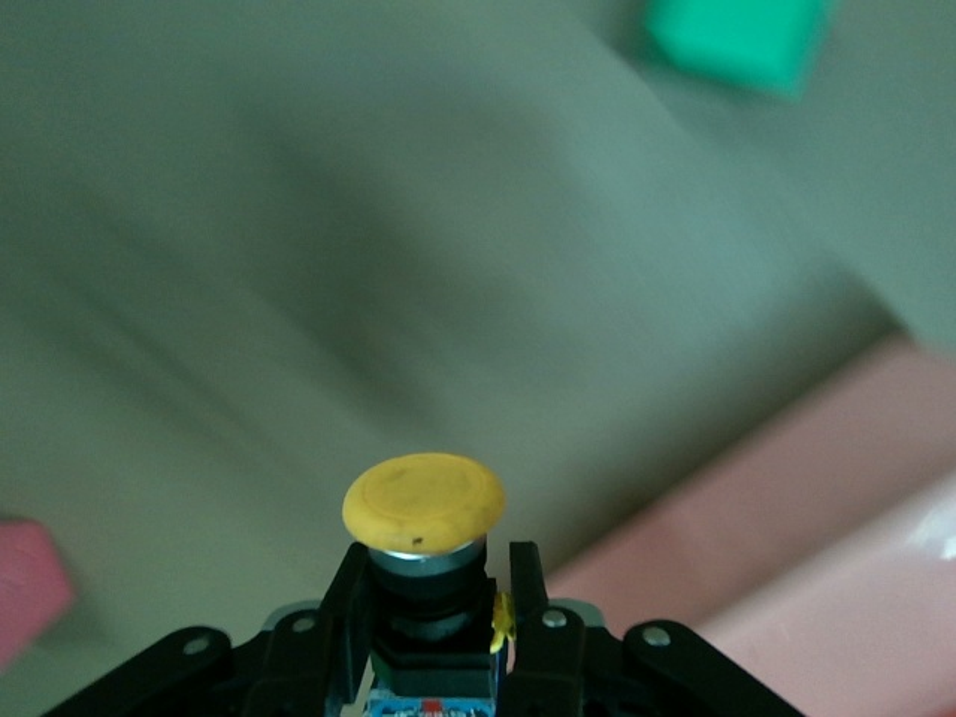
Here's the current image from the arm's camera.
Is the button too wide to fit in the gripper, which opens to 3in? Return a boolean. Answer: false
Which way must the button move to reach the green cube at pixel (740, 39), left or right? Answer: right
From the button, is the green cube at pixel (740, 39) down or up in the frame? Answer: up
